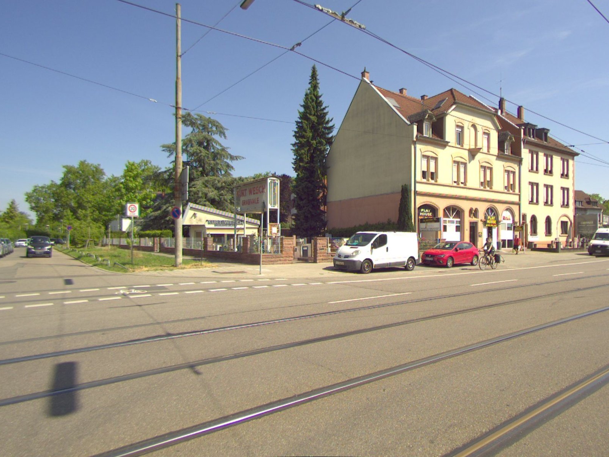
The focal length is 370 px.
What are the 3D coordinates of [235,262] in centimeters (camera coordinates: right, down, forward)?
(-351, 166, 1923)

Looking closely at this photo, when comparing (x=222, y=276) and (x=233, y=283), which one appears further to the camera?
(x=222, y=276)

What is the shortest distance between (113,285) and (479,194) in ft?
109

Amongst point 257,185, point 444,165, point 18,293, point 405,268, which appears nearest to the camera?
point 18,293

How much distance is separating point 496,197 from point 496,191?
27.5 inches

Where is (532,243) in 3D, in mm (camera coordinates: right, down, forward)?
(25008, 1548, 40146)

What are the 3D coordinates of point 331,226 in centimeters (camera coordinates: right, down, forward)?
(277, -18, 3773)

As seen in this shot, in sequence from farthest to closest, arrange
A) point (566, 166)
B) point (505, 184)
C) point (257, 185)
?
1. point (566, 166)
2. point (505, 184)
3. point (257, 185)

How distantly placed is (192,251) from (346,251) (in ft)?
47.1

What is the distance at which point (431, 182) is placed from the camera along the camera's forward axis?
31557mm

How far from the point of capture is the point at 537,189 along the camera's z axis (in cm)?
4079

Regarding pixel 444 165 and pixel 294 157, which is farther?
pixel 294 157

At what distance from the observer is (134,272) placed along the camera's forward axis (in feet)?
49.3

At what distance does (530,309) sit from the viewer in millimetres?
7506

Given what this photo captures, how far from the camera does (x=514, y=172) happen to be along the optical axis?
126ft

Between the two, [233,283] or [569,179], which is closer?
[233,283]

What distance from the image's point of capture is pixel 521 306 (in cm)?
780

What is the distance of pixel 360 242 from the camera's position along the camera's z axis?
17475 mm

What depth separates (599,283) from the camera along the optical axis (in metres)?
11.6

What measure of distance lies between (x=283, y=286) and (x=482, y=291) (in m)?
5.55

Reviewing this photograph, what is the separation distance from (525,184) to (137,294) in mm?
41667

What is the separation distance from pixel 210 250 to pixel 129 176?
702 centimetres

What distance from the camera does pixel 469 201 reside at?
1350 inches
